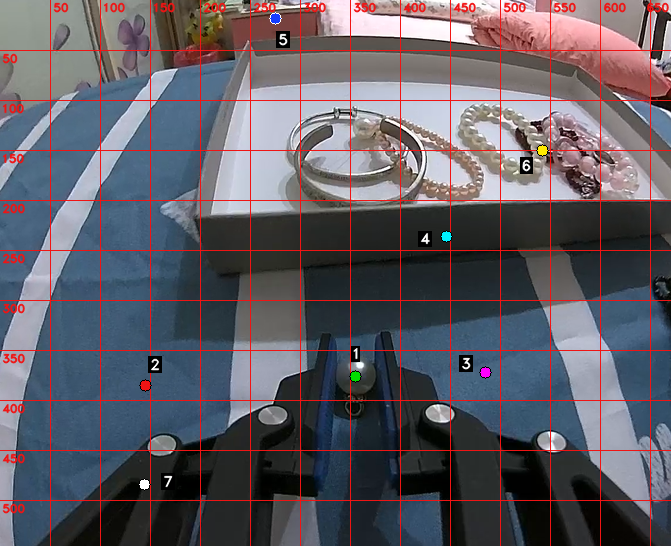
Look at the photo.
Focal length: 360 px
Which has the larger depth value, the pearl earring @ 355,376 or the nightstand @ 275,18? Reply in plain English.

I think the nightstand.

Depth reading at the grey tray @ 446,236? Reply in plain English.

Approximately 5.6 inches.

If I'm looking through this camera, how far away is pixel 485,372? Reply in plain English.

The camera is 4.9 inches from pixel 485,372.

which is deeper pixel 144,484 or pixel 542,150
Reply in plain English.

The farther one is pixel 542,150.

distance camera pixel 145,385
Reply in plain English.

The camera is 4.7 inches from pixel 145,385.

